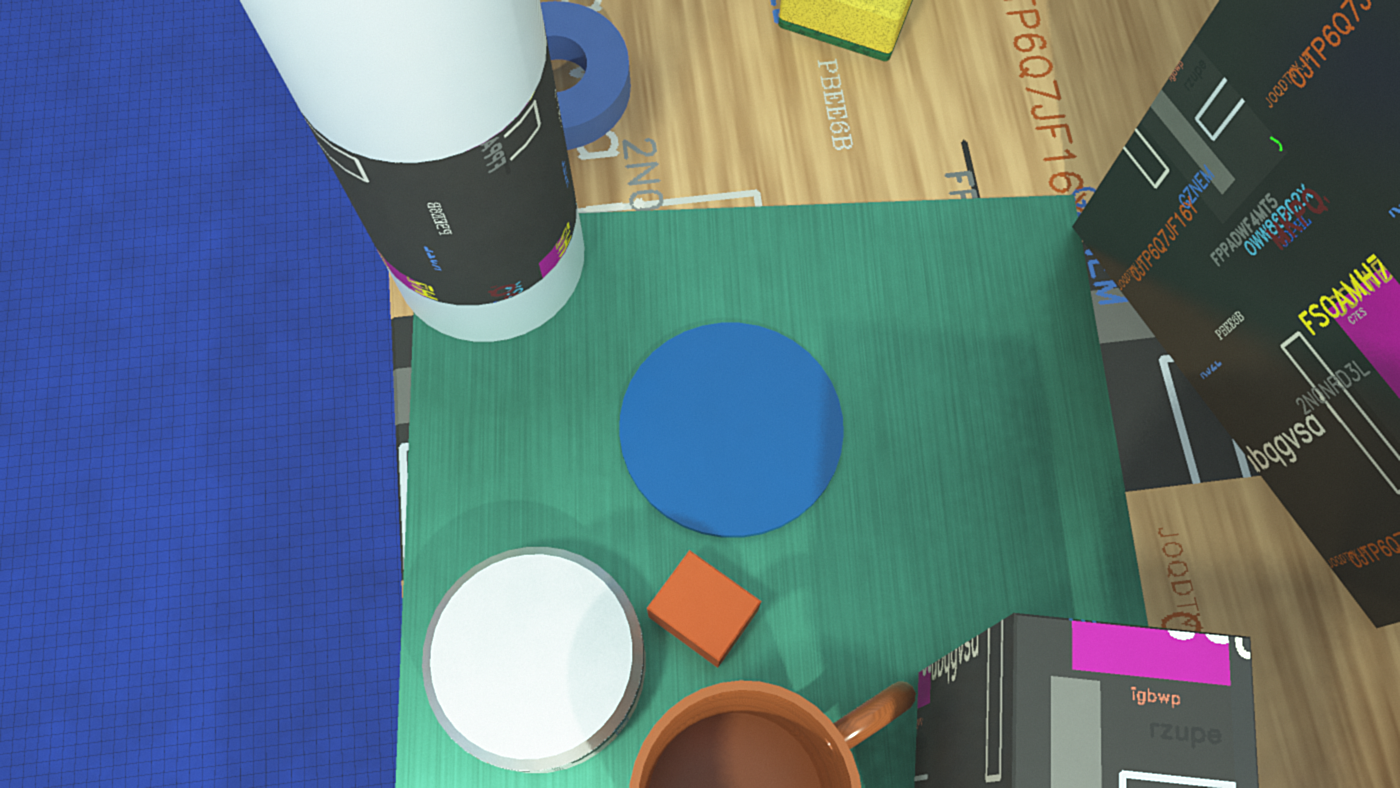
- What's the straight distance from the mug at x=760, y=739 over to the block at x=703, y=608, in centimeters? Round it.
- Roughly 6cm
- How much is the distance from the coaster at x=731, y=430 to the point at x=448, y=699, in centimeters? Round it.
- Roughly 16cm
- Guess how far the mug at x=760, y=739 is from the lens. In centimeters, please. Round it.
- Roughly 47cm
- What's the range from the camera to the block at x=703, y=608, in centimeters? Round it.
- Roughly 47cm
